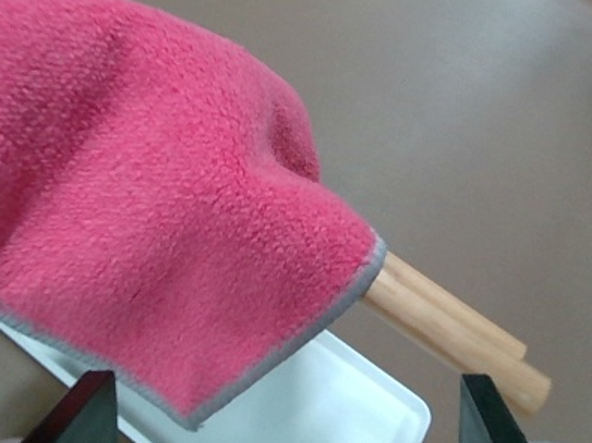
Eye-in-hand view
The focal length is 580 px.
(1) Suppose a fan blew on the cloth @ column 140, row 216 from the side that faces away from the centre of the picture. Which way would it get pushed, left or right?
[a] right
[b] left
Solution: a
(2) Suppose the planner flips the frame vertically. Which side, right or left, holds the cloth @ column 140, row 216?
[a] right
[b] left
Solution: b
